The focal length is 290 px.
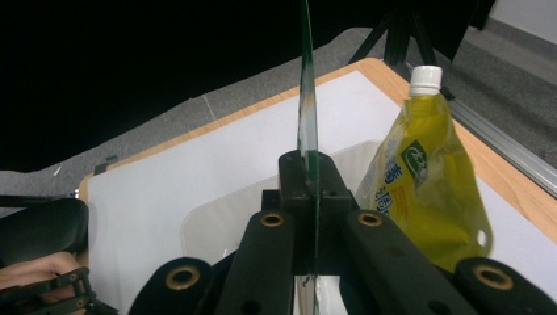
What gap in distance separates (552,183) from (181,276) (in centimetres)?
134.5

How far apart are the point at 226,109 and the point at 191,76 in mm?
333

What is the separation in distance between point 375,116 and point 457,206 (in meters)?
0.32

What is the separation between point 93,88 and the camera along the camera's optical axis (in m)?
1.01

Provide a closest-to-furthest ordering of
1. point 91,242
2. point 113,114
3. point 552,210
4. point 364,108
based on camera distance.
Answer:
1. point 552,210
2. point 91,242
3. point 364,108
4. point 113,114

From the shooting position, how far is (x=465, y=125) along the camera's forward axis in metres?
1.19

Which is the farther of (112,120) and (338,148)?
(112,120)

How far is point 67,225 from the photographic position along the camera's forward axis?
39.1cm

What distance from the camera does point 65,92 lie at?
98.2 cm

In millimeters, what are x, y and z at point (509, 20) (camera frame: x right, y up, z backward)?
(1149, 681, -1411)

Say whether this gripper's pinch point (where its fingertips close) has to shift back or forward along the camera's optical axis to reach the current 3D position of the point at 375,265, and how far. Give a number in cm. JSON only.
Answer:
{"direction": "back", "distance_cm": 5.6}

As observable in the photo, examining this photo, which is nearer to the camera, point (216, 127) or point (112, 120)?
point (216, 127)

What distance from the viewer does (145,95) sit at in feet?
3.60

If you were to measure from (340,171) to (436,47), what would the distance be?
1252mm

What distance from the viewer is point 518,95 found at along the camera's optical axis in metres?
1.25

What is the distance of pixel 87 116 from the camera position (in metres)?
1.08

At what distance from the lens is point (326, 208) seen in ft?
0.26

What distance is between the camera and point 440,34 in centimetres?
123.1

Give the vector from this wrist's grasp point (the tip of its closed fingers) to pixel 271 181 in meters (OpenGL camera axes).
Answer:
(-0.016, -0.019, -0.188)

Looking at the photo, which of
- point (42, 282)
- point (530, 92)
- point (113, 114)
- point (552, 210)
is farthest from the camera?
point (530, 92)

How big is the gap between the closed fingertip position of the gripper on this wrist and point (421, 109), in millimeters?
132

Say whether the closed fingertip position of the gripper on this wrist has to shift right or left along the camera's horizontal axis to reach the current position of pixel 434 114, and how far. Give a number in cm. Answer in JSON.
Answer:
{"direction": "right", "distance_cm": 9.4}

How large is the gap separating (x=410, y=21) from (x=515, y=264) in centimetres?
129.4

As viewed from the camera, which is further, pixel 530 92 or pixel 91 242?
pixel 530 92

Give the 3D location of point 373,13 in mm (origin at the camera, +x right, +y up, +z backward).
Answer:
(475, 712, -1410)

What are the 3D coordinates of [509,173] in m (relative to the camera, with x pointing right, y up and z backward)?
(0.306, -0.022, -0.376)

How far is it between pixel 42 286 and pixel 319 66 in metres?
1.45
